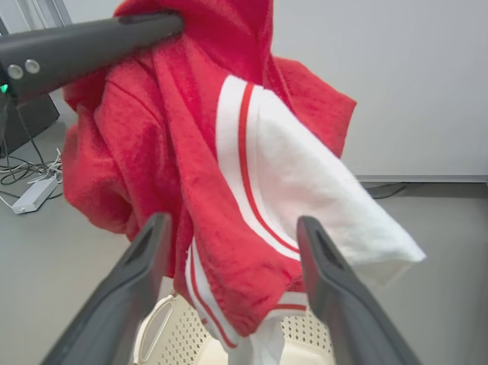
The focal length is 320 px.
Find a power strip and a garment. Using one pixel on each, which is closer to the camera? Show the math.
Power strip: at (36, 195), depth ≈ 117.7 cm
Garment: at (207, 133), depth ≈ 13.4 cm
Compare the depths: 13.4 < 117.7
Answer: garment
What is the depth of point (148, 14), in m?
0.135
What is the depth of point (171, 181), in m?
0.136
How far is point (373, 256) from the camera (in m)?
0.138
